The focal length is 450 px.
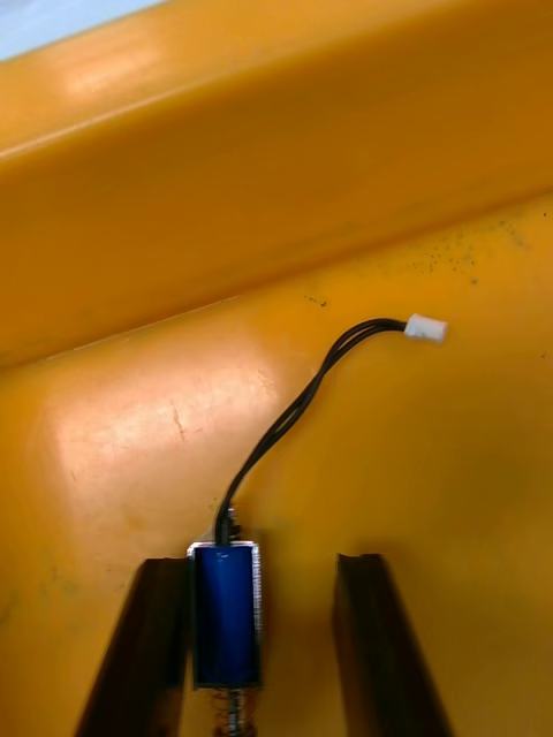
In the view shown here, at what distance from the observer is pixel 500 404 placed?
109 mm

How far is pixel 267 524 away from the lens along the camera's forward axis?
4.35 inches

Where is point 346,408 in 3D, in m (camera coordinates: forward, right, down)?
(0.113, 0.020, 0.013)

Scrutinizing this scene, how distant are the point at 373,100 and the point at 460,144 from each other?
0.026 meters

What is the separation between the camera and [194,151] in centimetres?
6.6

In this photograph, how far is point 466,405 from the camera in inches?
4.31

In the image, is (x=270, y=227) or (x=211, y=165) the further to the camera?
(x=270, y=227)

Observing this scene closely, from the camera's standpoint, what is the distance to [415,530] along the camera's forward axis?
106mm

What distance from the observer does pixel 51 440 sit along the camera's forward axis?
0.120m

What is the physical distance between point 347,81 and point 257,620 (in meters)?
0.102

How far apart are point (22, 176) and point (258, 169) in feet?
0.114

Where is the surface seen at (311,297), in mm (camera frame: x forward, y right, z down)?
(118, 12, -16)

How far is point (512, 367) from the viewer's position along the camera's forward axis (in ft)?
0.360

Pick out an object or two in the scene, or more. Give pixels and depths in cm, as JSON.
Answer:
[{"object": "white connector", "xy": [425, 329], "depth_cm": 11.2}, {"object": "yellow bin", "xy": [438, 484], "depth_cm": 10.7}]

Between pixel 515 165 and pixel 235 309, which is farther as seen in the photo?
pixel 235 309

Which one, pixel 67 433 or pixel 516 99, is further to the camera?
pixel 67 433

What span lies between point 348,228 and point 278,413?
48 millimetres

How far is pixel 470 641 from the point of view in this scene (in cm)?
10.1
